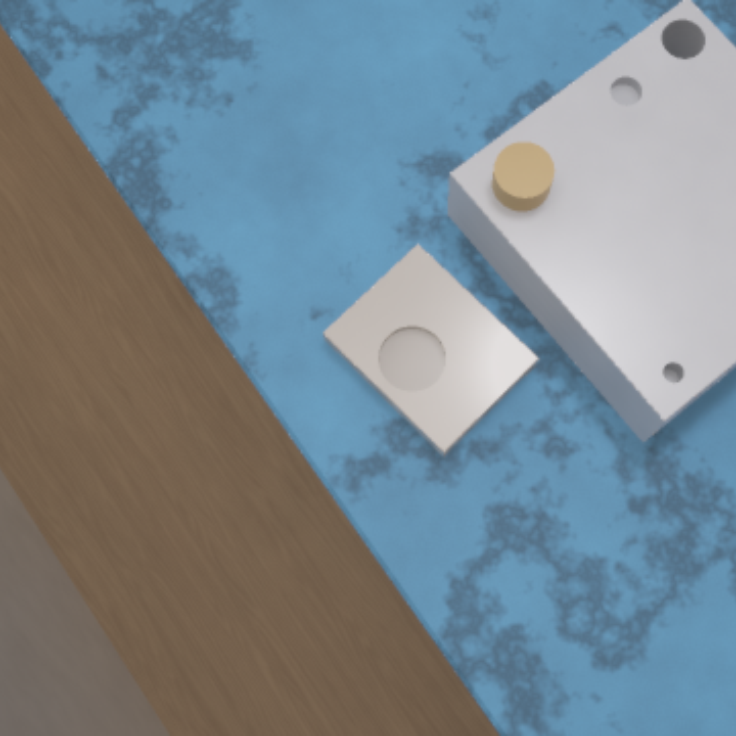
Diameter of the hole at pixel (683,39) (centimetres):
2.1
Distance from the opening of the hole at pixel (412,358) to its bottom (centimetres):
0.5
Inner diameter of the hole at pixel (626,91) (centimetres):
1.5
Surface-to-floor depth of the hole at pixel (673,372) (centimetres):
1.2
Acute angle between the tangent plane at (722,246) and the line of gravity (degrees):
90
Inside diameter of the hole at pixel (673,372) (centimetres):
0.9
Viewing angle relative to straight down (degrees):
15
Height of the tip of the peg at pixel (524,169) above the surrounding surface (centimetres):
1.5
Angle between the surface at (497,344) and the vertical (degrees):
90
